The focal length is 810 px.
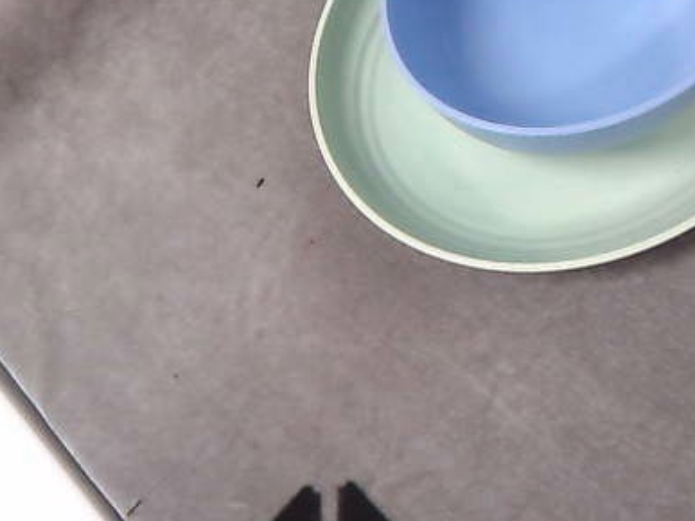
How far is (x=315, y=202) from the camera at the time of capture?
36.9 cm

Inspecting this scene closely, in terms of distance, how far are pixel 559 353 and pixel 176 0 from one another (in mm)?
276

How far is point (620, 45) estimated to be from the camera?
0.338 metres

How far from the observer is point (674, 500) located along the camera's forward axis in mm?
276

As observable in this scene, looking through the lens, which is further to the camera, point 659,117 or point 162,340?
point 162,340

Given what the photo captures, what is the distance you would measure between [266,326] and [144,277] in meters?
0.072

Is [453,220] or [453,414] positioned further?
[453,220]

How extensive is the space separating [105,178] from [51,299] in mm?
67

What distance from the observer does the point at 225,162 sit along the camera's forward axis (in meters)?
0.392

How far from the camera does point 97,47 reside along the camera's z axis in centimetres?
44.8

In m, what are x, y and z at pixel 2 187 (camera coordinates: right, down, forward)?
(-0.186, -0.039, 0.437)

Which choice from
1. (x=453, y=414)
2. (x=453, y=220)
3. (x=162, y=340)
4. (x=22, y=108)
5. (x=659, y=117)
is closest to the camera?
(x=659, y=117)

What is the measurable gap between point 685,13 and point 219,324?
0.750 ft

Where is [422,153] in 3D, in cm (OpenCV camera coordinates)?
(3.2, -4.6, 35.3)

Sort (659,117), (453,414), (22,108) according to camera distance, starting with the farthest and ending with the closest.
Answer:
(22,108)
(453,414)
(659,117)

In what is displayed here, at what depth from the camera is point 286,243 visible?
0.366 metres

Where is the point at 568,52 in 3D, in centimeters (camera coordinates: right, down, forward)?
(9.1, -8.5, 34.5)

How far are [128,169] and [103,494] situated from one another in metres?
0.161

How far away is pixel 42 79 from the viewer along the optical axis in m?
0.454

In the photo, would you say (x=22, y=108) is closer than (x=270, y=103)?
No

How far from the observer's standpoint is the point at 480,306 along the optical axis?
326 millimetres

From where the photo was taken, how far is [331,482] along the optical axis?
320 millimetres

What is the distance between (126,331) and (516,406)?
184 millimetres
